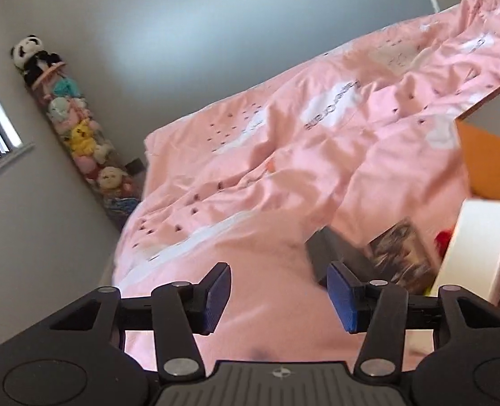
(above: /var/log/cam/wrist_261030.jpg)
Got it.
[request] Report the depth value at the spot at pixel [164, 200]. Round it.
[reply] about 0.7m
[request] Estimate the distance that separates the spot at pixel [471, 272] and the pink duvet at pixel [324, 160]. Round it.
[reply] about 0.3m
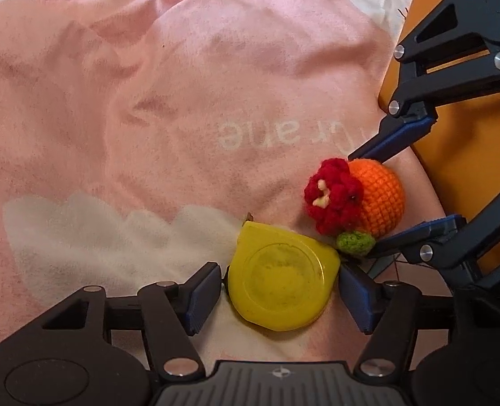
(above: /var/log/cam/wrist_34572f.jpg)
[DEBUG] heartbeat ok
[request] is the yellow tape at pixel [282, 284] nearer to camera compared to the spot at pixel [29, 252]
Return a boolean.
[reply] false
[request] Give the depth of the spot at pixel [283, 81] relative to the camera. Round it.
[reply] about 0.2m
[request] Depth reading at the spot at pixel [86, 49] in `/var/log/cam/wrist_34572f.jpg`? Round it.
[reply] about 0.2m
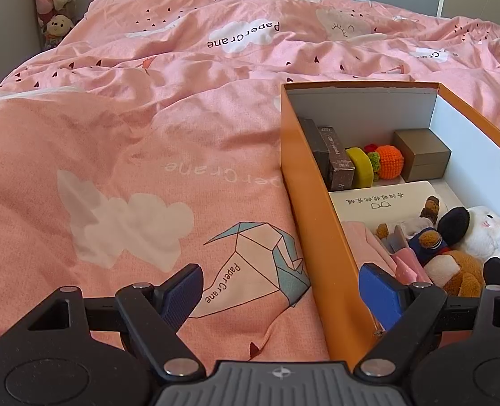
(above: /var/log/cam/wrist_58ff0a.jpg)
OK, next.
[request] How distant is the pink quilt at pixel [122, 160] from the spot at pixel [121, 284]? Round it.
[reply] about 0.2m
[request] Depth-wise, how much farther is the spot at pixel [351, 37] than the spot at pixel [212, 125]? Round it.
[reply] about 0.4m
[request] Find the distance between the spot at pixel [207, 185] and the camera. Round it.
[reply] about 0.4m
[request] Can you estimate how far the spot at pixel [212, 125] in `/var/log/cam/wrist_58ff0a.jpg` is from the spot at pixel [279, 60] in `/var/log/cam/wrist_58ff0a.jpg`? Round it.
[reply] about 0.3m
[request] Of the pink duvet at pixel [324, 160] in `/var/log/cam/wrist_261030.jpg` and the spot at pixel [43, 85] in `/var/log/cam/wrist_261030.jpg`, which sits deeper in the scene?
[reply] the spot at pixel [43, 85] in `/var/log/cam/wrist_261030.jpg`
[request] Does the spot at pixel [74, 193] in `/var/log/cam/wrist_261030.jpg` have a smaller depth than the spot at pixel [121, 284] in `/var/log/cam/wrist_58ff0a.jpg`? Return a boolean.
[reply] false
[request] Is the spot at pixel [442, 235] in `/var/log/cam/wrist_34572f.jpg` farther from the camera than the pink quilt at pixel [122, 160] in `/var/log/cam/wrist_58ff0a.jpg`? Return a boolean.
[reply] false
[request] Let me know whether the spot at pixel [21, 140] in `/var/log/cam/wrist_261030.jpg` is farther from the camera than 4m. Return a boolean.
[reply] false
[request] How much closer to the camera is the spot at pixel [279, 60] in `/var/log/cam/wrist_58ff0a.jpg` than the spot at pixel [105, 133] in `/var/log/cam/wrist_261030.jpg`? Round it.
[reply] 1.4m
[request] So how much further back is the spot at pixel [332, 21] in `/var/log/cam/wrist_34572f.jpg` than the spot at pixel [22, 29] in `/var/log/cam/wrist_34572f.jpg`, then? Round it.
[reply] about 0.1m
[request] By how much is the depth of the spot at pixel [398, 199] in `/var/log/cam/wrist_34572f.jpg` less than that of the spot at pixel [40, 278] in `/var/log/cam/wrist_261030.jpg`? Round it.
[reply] 1.1m
